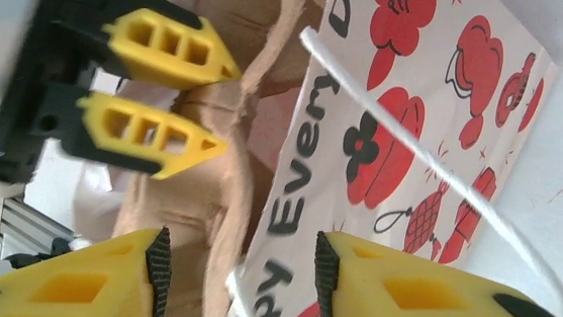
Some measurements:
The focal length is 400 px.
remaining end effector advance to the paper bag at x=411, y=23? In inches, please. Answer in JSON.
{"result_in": 3.6}
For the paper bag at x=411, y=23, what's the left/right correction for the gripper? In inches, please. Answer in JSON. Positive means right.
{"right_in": 2.7}
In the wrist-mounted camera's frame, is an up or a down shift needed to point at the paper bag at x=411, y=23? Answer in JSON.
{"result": "up"}
